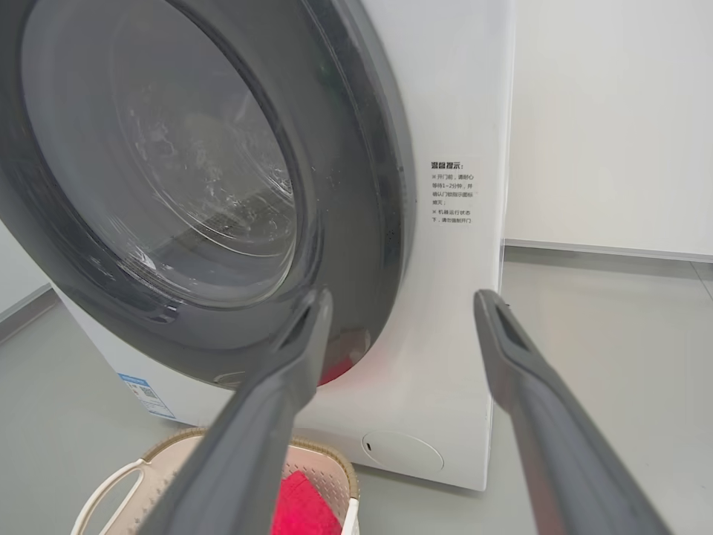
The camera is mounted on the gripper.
Input: What's the depth of the spot at (x=7, y=180) in this frame?
1. 0.362 m
2. 0.623 m
3. 0.211 m
4. 1.071 m
Output: 1
Input: Could you figure out which of the caution label at (x=452, y=192) and the spot at (x=631, y=177) is farther away?
1. the caution label at (x=452, y=192)
2. the spot at (x=631, y=177)
Output: 2
Input: How far away from the viewer does the spot at (x=590, y=336) sit?
1. 0.649 m
2. 1.097 m
Output: 1
Input: So how far away from us is the spot at (x=596, y=84) in this picture?
1. 0.354 m
2. 0.124 m
3. 0.599 m
4. 0.210 m
Output: 3
Input: Need depth of the spot at (x=212, y=306) from the camera.
1. 0.377 m
2. 0.622 m
3. 0.229 m
Output: 1
Input: Out of the spot at (x=365, y=386) and the spot at (x=651, y=349), which one is the farther away?
1. the spot at (x=365, y=386)
2. the spot at (x=651, y=349)
Output: 2
